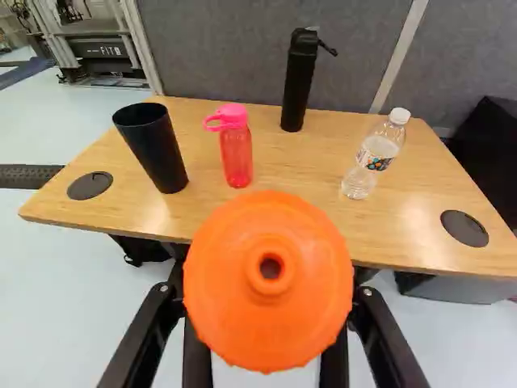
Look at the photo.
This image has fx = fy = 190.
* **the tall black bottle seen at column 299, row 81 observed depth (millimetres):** 510
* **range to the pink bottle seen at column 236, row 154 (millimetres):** 383
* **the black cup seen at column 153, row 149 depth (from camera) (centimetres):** 34
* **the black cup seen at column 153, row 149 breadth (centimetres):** 8
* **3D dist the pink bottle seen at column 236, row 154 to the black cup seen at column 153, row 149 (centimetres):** 15
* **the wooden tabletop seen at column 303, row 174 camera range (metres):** 0.49
